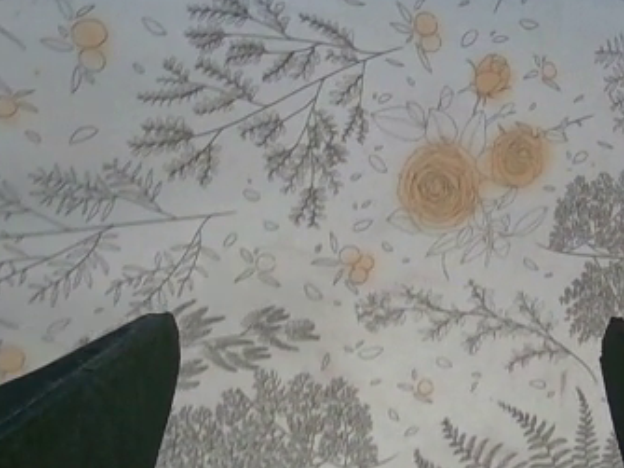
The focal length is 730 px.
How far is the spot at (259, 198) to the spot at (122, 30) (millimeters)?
85 millimeters.

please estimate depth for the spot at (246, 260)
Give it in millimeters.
314 millimeters.

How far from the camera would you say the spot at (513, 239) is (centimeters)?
33.6 centimeters.

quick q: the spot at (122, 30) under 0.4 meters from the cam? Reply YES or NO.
YES.

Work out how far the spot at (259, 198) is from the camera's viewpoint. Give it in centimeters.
31.2 centimeters.

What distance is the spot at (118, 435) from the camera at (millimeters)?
124 millimeters.

